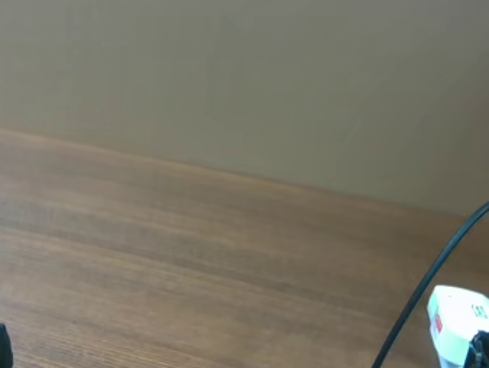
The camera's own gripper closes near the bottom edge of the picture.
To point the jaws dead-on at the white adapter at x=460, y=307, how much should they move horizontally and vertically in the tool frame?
15.9 cm to the right; 15.1 cm down
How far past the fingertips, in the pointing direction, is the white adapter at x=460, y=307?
19.9 cm
